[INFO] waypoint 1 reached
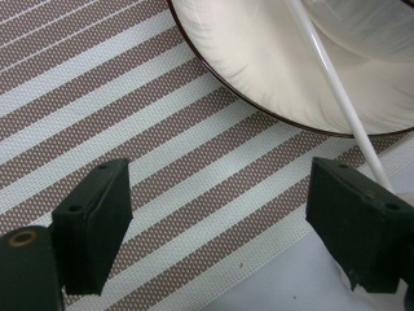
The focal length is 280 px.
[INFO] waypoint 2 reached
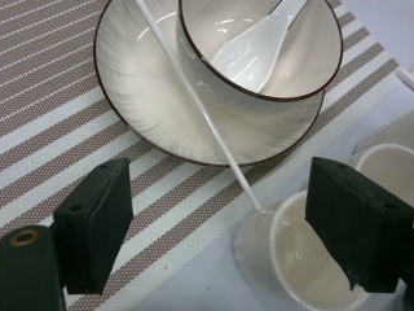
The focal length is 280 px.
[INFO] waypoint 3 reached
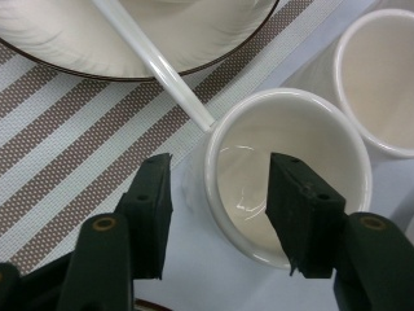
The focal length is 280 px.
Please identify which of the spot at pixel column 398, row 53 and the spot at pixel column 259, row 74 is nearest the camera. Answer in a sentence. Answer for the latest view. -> Depth-wise, of the spot at pixel column 398, row 53 and the spot at pixel column 259, row 74, the nearer is the spot at pixel column 398, row 53.
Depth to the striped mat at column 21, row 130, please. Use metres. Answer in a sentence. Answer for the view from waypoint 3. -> Relative to the camera, the striped mat at column 21, row 130 sits at a depth of 0.144 m.
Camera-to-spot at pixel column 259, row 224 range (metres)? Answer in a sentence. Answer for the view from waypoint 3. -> Seen from the camera, the spot at pixel column 259, row 224 lies at a depth of 0.160 m.
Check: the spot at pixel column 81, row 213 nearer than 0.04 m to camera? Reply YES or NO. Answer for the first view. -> NO
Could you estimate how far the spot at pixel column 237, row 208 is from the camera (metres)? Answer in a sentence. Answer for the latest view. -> The z-distance from the camera to the spot at pixel column 237, row 208 is 0.164 m.
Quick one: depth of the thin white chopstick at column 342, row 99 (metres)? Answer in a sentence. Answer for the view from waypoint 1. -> The depth of the thin white chopstick at column 342, row 99 is 0.126 m.
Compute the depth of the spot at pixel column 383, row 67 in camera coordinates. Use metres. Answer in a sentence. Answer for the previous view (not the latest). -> The range from the camera to the spot at pixel column 383, row 67 is 0.298 m.
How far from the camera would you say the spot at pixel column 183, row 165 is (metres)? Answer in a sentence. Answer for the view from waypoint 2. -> Looking through the camera, the spot at pixel column 183, row 165 is about 0.217 m away.
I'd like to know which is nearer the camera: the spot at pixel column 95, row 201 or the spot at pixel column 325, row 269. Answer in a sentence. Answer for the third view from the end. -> Comparing the spot at pixel column 95, row 201 with the spot at pixel column 325, row 269, the nearer to the camera is the spot at pixel column 95, row 201.
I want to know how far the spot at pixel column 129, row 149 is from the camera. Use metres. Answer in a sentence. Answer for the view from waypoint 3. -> In camera coordinates, the spot at pixel column 129, row 149 has a depth of 0.155 m.
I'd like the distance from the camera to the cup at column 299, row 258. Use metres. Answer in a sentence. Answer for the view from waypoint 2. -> The camera is separated from the cup at column 299, row 258 by 0.214 m.
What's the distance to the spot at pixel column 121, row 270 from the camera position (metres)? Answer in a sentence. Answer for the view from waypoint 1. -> From the lens, the spot at pixel column 121, row 270 is about 0.139 m away.
